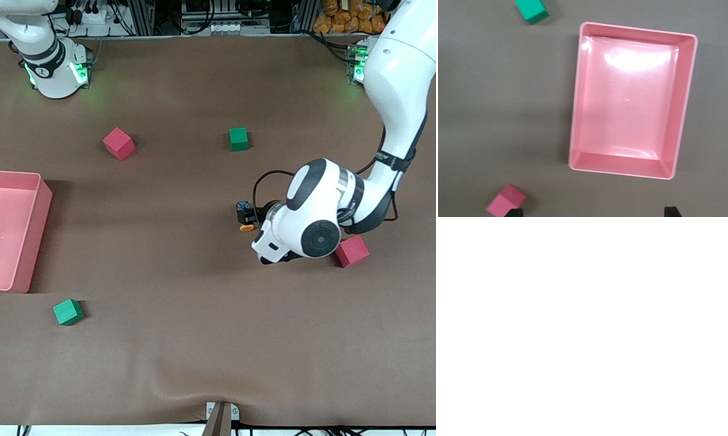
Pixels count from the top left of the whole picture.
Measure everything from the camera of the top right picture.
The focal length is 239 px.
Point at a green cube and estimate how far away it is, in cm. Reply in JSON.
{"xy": [531, 6], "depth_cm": 52.3}
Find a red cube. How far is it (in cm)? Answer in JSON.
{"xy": [505, 201], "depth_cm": 60.8}
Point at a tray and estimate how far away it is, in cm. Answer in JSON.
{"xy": [577, 117], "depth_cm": 57.6}
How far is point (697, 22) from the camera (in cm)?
57.2
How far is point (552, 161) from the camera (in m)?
0.648
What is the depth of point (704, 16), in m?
0.569
